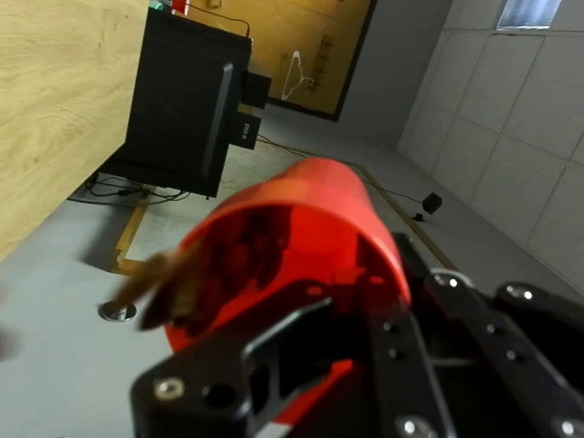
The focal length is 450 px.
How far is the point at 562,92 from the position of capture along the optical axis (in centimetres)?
188.1

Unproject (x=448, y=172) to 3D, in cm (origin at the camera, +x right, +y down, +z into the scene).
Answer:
(90.2, -26.8, 256.6)

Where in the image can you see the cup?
[321,183]

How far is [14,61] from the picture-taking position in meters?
0.362

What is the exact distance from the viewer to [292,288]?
12.1 centimetres

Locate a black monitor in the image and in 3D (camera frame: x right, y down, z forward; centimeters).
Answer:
(182, 103), at (-22.3, -23.5, 90.8)

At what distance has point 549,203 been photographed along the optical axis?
184.7 centimetres

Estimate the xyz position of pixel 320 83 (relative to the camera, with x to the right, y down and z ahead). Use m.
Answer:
(0.192, -0.904, 2.969)

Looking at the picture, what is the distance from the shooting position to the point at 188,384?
0.284ft

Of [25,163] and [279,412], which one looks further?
[25,163]

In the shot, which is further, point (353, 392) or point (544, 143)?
point (544, 143)

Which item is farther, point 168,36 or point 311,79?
point 311,79

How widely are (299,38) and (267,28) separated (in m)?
0.210

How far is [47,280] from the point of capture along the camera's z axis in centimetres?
66.0

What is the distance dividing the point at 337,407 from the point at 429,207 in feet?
7.042

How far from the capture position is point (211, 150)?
0.958m

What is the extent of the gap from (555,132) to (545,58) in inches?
15.33

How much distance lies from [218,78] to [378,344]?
89.4cm

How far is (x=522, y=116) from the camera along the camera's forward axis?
6.826ft
